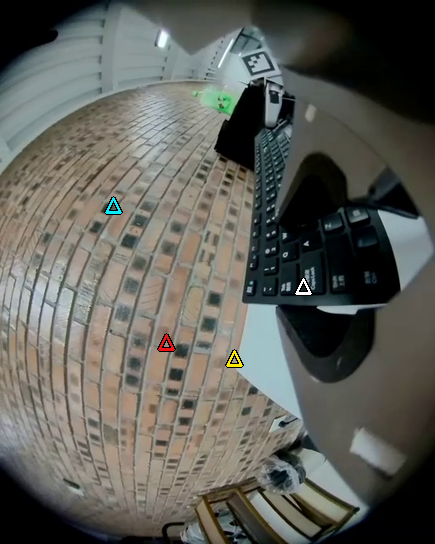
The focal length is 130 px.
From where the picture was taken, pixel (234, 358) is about 36.6 centimeters away.
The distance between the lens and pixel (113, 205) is 32.5 centimeters.
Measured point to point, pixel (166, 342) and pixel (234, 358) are 22.2 centimeters apart.
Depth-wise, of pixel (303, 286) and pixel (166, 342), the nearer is pixel (303, 286).
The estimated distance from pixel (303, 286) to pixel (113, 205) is 51.7 centimeters.
